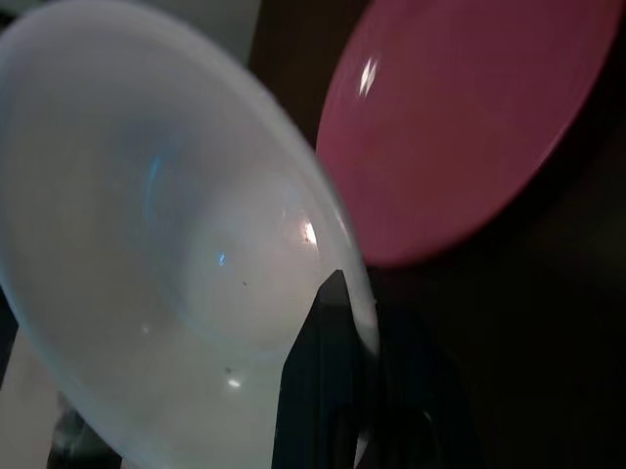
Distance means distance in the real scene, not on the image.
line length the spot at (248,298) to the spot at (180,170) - 2.0 inches
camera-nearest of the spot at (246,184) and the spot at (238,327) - the spot at (246,184)
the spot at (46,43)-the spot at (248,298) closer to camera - the spot at (46,43)
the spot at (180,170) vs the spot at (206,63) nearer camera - the spot at (206,63)
